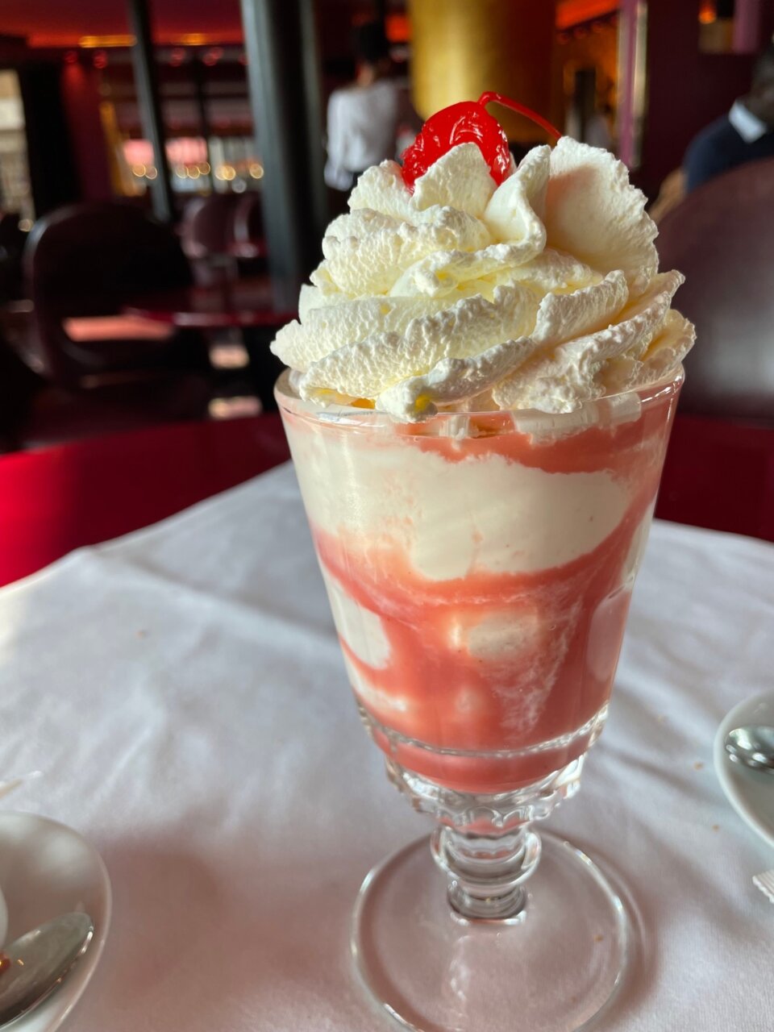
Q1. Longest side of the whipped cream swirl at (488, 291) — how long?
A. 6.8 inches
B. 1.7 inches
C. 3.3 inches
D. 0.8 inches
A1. C

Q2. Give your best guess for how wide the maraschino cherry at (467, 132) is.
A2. 0.8 inches

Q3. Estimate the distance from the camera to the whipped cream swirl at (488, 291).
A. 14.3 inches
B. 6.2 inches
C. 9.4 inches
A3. C

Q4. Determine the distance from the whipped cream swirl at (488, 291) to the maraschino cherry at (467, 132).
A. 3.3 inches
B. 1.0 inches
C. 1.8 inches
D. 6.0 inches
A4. C

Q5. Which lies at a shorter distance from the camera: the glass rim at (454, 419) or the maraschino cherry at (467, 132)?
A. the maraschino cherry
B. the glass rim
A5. B

